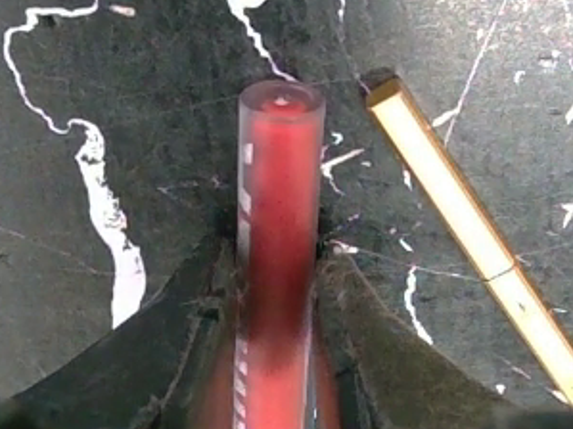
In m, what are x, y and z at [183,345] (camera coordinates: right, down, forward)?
(-0.012, 0.015, 0.095)

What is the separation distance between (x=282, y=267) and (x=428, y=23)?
0.147 ft

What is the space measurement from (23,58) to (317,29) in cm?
4.7

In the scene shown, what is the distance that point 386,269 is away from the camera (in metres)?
0.15

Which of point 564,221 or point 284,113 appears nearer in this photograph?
point 284,113

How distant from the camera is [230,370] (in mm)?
117

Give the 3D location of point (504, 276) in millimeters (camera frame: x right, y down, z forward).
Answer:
(38, 11, 145)

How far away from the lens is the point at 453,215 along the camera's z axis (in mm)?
139

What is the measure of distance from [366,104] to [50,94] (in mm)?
51

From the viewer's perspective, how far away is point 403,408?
0.08 m

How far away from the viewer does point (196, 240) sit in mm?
150

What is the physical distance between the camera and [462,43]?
0.13m

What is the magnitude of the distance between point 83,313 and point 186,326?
65mm

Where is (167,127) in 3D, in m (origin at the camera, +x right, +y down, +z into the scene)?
(-0.020, -0.015, 0.137)

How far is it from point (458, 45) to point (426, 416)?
2.80 inches

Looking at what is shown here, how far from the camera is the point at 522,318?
15.1 cm

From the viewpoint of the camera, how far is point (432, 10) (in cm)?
12.5

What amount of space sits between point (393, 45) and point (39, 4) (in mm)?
55

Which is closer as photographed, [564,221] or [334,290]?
[334,290]

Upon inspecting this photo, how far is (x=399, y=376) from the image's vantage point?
0.09m
